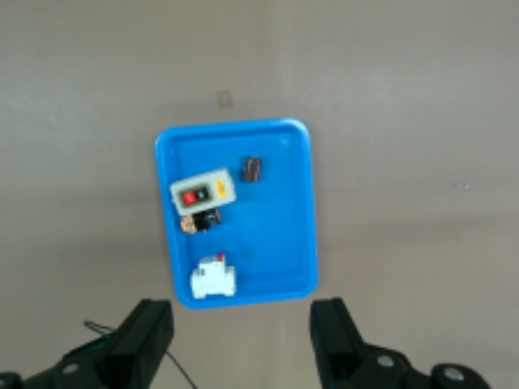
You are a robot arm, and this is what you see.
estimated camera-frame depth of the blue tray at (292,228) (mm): 595
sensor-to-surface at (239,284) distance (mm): 603
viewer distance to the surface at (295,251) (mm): 604
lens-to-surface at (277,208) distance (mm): 587
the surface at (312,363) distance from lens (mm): 649
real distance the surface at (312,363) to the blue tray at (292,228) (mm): 296
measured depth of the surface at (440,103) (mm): 570
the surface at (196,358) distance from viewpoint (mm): 633
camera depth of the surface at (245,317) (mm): 623
